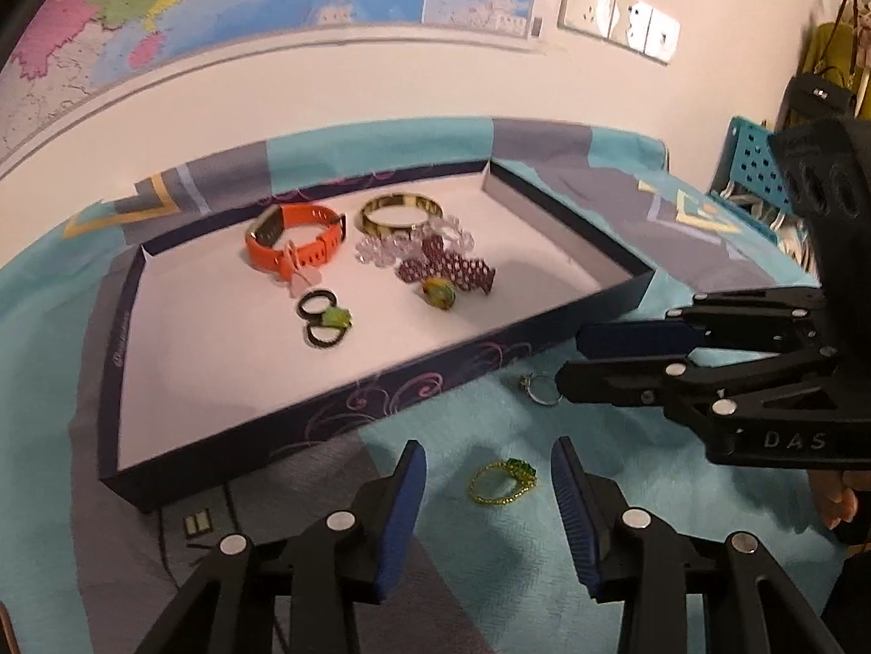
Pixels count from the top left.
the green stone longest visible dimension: 2.8 cm
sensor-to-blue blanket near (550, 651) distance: 9.7 cm
